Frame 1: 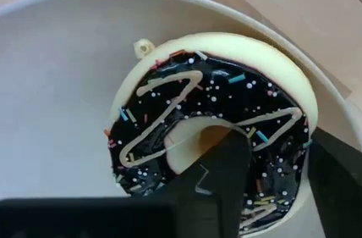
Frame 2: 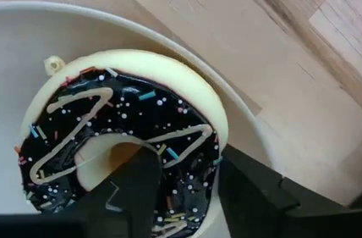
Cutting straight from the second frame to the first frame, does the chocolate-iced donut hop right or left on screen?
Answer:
Right.
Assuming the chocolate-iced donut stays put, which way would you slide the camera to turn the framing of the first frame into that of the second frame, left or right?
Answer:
Right.
